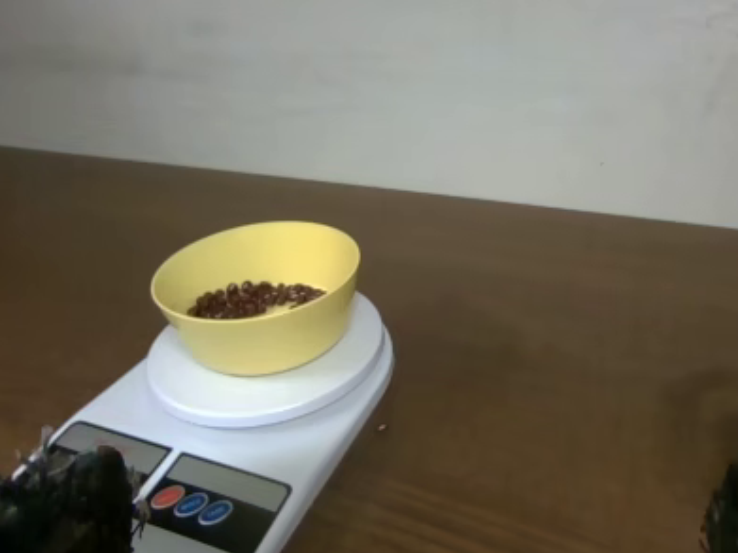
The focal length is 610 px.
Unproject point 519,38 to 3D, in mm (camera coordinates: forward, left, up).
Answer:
(553, -141, 222)

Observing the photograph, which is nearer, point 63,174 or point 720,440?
point 720,440

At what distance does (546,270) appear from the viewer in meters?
0.50

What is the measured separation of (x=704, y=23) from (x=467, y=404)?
1.243 feet

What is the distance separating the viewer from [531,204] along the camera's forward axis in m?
0.62

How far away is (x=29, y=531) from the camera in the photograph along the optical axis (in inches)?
3.02

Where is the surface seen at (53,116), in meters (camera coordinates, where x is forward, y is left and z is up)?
(0.877, 0.429, 0.221)

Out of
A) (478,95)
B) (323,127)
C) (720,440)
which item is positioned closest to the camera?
(720,440)

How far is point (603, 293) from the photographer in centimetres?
46.6

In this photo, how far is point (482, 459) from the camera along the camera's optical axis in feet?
1.09

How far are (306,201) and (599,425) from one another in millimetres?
425

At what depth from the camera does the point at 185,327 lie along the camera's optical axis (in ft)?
1.08

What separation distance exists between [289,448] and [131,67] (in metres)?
0.62

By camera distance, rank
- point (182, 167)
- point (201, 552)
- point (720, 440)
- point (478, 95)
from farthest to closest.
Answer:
point (182, 167), point (478, 95), point (720, 440), point (201, 552)

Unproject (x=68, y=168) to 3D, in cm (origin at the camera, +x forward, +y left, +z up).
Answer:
(83.9, 39.0, 14.2)

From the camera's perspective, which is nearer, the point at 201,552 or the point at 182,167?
the point at 201,552

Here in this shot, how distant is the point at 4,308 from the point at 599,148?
1.762ft

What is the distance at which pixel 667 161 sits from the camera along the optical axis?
54.4 centimetres

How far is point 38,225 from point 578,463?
1.960ft

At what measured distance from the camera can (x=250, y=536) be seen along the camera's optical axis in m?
0.28

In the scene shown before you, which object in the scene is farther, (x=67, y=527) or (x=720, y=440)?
(x=720, y=440)

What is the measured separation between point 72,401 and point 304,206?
31.9 cm

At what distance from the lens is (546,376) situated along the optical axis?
38.7 cm
